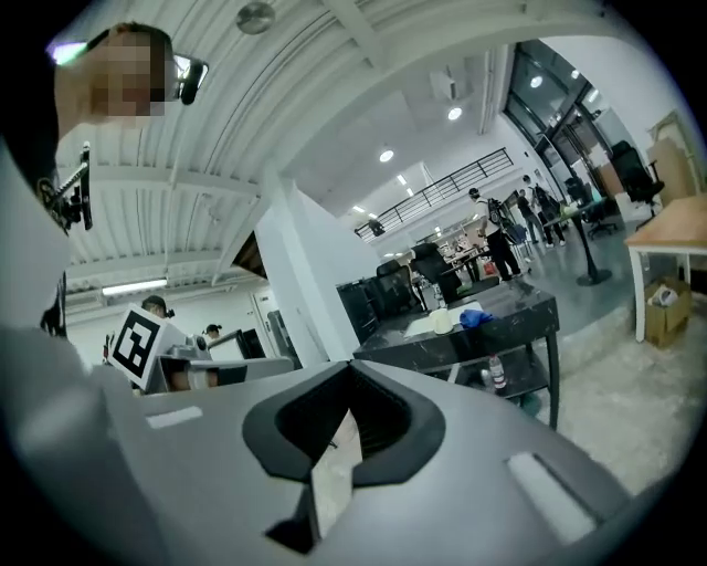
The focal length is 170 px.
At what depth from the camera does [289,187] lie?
5.157 ft

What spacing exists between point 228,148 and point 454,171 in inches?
275.83

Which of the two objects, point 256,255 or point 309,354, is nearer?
point 309,354

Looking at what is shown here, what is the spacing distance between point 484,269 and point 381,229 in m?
4.390

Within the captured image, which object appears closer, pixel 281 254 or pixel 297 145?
pixel 297 145

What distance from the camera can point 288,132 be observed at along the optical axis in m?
1.310

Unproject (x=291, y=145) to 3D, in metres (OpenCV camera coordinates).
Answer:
(-0.625, -1.355, 1.348)

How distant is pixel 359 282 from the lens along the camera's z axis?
213.3cm

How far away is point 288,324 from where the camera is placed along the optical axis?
2.103 meters

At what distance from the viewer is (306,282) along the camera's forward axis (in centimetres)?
145.3

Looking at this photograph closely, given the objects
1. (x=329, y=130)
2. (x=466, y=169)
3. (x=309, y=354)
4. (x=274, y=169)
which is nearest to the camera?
(x=329, y=130)

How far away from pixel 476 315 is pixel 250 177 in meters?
2.448

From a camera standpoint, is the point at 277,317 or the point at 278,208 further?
the point at 277,317

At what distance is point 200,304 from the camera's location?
123.77 inches

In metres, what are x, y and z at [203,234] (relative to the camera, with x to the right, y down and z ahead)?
(-2.354, -0.716, 2.059)

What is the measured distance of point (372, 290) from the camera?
7.785 ft

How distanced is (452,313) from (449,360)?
0.372 m

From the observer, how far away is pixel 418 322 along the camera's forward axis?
3.306 feet

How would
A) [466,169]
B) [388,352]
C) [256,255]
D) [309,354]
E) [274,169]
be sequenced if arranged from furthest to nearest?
[466,169] → [256,255] → [309,354] → [274,169] → [388,352]

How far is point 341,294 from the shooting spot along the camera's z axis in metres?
1.893

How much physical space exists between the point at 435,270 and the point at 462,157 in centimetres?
636.6

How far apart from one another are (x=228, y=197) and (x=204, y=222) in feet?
2.008

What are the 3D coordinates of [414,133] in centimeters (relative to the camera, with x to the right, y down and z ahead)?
(214.5, -514.6, 451.5)
